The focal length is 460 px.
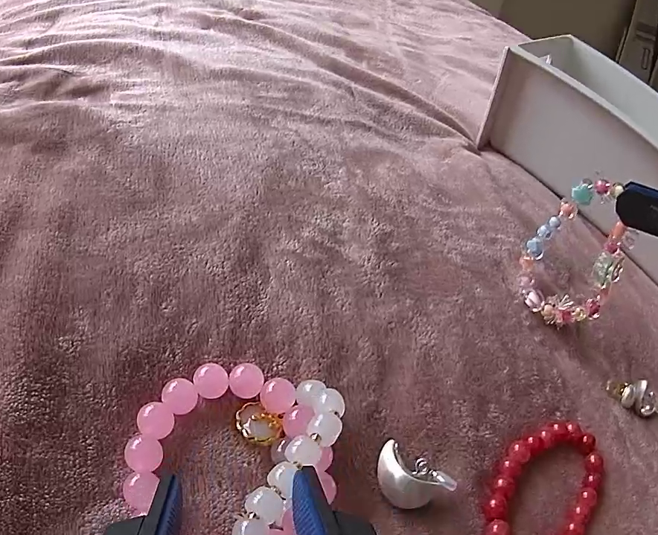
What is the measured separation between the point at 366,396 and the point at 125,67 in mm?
278

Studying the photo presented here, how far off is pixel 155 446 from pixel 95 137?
170mm

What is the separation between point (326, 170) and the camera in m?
0.25

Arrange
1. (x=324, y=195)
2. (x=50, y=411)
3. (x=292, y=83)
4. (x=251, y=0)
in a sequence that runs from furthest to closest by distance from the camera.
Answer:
(x=251, y=0)
(x=292, y=83)
(x=324, y=195)
(x=50, y=411)

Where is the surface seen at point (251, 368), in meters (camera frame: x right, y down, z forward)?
(-0.026, 0.034, 0.150)

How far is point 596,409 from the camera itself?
7.77 inches

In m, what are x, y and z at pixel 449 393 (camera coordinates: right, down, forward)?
(0.049, 0.047, 0.173)

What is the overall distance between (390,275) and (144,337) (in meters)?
0.11

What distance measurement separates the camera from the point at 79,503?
0.10 metres

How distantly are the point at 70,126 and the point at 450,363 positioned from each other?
8.84 inches

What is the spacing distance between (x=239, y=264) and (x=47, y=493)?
0.11 metres

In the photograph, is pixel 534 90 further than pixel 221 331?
Yes

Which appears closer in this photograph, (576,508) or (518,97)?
(576,508)

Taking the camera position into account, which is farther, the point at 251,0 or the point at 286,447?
the point at 251,0

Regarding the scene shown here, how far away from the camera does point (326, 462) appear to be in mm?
131

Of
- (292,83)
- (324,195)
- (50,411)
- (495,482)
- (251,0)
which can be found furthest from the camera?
(251,0)

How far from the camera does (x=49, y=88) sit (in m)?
0.25

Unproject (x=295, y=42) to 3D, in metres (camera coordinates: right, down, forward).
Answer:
(-0.019, -0.207, 0.383)

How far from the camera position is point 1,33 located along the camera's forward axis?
0.32 metres

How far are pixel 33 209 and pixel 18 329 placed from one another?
0.07 metres

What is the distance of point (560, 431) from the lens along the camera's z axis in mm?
177

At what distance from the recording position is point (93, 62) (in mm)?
286

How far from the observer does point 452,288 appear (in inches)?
8.38
